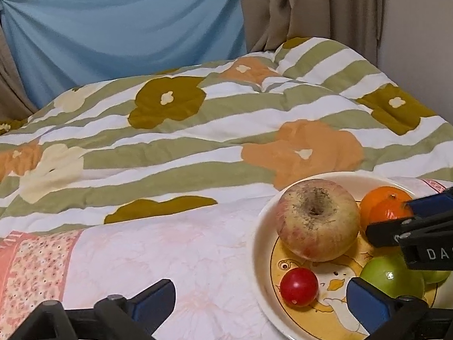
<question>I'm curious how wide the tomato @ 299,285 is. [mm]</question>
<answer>approximately 31 mm</answer>
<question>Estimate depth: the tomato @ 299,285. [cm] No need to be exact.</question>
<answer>approximately 23 cm</answer>
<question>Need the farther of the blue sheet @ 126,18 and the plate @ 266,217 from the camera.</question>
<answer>the blue sheet</answer>
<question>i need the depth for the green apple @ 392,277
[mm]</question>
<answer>approximately 200 mm</answer>
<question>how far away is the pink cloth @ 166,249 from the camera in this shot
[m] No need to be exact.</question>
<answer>approximately 0.30 m</answer>
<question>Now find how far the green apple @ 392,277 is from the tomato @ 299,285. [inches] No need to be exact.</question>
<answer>approximately 3 in</answer>
